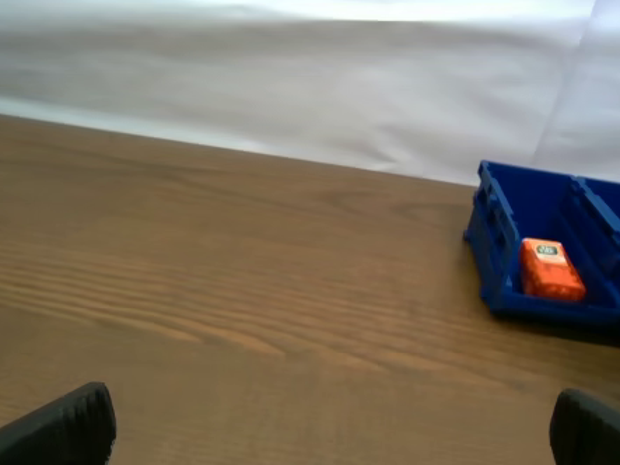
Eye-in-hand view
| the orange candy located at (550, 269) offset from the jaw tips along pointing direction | 26.8 centimeters |
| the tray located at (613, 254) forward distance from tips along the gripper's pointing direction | 26.9 centimeters |
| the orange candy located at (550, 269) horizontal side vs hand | right |
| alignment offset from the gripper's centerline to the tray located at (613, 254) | right: 21.9 centimeters, then down: 9.4 centimeters |
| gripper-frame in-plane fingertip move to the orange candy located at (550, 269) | right: 17.1 centimeters, then down: 10.9 centimeters |
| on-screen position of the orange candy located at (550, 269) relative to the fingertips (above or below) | above |
